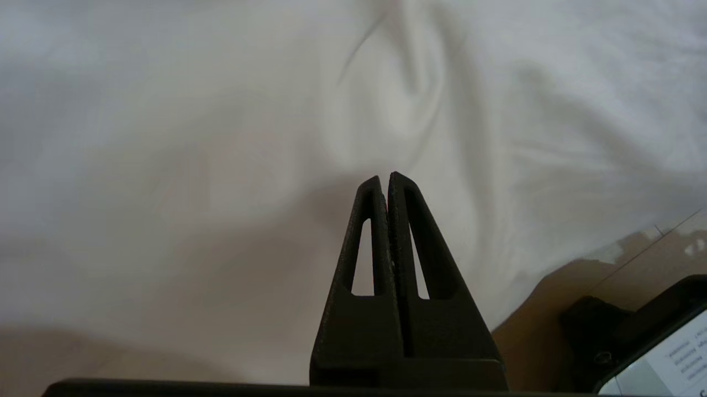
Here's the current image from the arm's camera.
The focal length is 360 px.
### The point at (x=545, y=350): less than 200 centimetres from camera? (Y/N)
Y

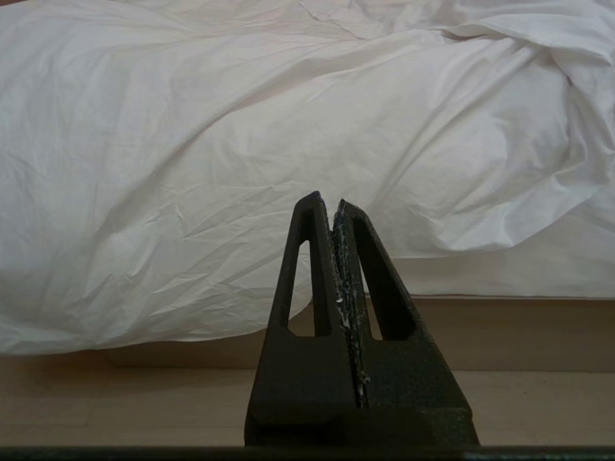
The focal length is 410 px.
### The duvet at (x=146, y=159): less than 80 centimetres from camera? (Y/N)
Y

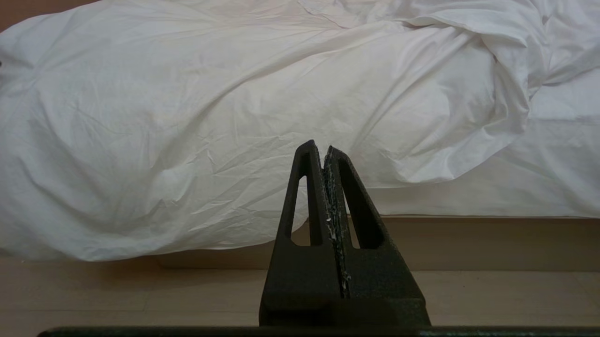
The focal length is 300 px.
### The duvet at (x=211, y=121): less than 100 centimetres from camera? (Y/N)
Y

